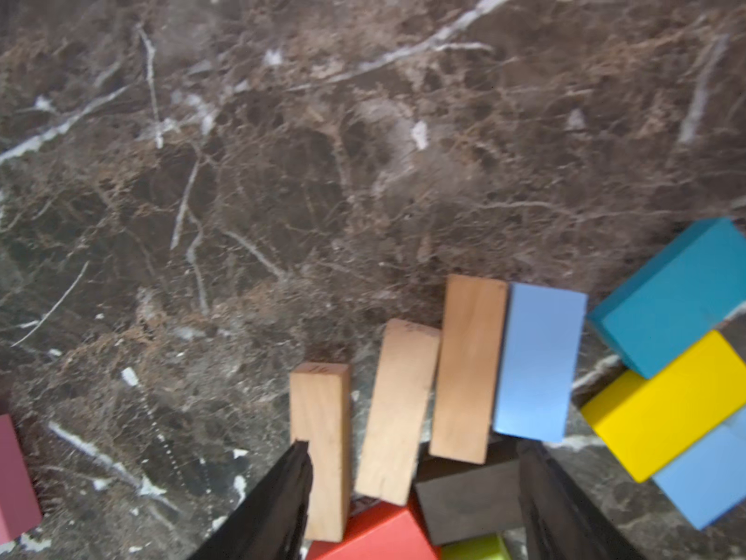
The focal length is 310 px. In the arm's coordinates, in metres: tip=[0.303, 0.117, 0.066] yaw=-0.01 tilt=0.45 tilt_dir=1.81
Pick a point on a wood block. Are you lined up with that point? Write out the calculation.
Wood block: at (408, 356)
Going straight down, the gripper lands at: (426, 402)
Error right in the picture ≈ -0.007 m
Error up in the picture ≈ 0.019 m
Picture right, in the arm's axes = (cos(yaw), sin(yaw)) = (cos(-0.01), sin(-0.01)) = (1.000, -0.010)
Picture up, in the arm's axes = (-sin(yaw), cos(yaw)) = (0.010, 1.000)
Move = error right × picture right + error up × picture up = -0.007 × (1.000, -0.010) + 0.019 × (0.010, 1.000) = (-0.007, 0.019) m
Target = tip + move = (0.303, 0.117) + (-0.007, 0.019) = (0.296, 0.136) m
Distance to move = √((-0.007)² + 0.019²) = 0.02025 m
Lined up (within 0.02 m)? 0.02025 ≥ 0.02, so no
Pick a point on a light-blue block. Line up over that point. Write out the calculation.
Light-blue block: at (545, 313)
Going straight down, the gripper lands at: (426, 402)
Error right in the picture ≈ 0.050 m
Error up in the picture ≈ 0.037 m
Picture right, in the arm's axes = (cos(yaw), sin(yaw)) = (cos(-0.01), sin(-0.01)) = (1.000, -0.010)
Picture up, in the arm's axes = (-sin(yaw), cos(yaw)) = (0.010, 1.000)
Move = error right × picture right + error up × picture up = 0.050 × (1.000, -0.010) + 0.037 × (0.010, 1.000) = (0.050, 0.036) m
Target = tip + move = (0.303, 0.117) + (0.050, 0.036) = (0.353, 0.153) m
Distance to move = √(0.050² + 0.036²) = 0.062 m
Lined up to begin with (within 0.02 m)? 0.062 ≥ 0.02, so no
